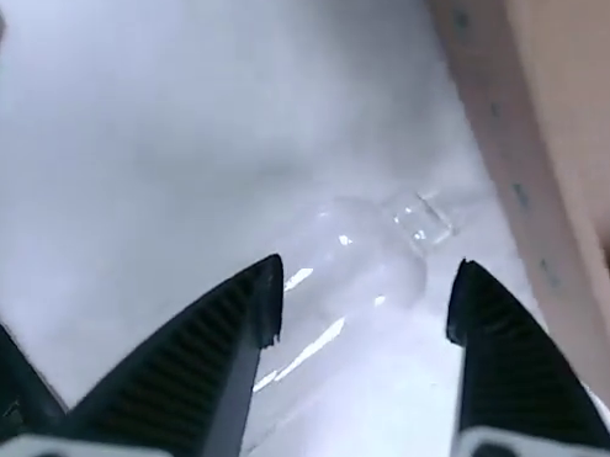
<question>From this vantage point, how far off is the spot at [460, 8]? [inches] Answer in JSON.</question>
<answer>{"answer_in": 4.8}</answer>
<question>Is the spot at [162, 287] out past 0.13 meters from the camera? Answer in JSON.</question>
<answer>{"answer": true}</answer>
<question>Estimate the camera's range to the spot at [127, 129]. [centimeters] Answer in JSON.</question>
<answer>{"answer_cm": 15.6}</answer>
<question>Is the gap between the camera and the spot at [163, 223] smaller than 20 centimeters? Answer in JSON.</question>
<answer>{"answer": true}</answer>
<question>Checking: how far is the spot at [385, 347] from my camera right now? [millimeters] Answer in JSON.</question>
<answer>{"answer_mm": 180}</answer>
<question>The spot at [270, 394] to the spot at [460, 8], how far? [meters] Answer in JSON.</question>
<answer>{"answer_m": 0.128}</answer>
